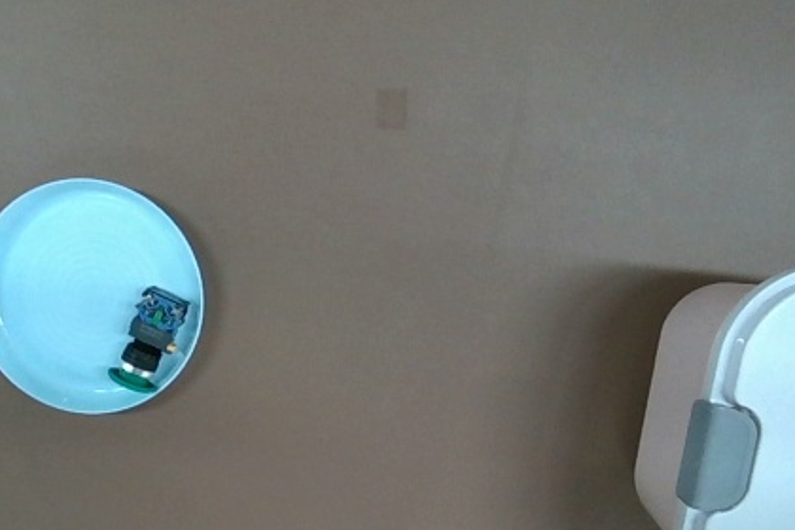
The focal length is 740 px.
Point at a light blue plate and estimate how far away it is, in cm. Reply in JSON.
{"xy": [67, 260], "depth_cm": 58.5}
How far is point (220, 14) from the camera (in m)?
0.55
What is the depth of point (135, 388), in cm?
57.3
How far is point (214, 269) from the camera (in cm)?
58.1
